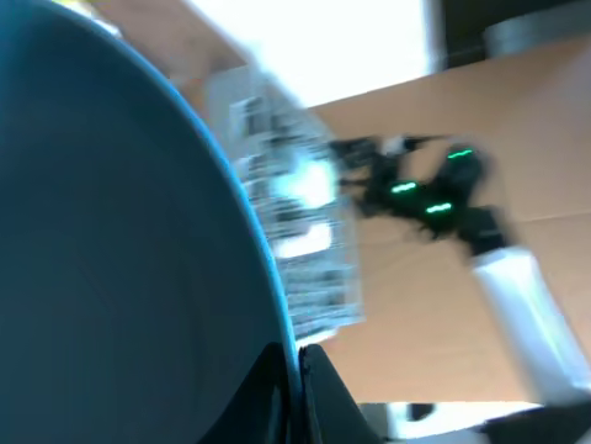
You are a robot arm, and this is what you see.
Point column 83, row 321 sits 0.133 meters from the camera.
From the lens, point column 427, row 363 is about 1.016 meters away.
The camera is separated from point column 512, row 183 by 0.996 meters.
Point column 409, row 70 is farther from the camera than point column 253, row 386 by 1.008 meters.
